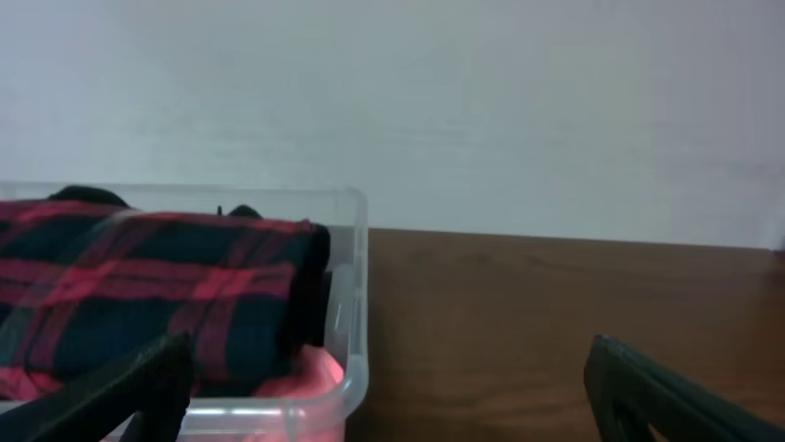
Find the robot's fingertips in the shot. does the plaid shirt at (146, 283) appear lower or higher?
Higher
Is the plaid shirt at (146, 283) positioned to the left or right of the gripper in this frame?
Left
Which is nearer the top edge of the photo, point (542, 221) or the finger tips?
Point (542, 221)
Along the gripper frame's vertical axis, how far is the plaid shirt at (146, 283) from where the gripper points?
Down by 1.7 in
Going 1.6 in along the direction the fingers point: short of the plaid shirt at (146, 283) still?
Yes
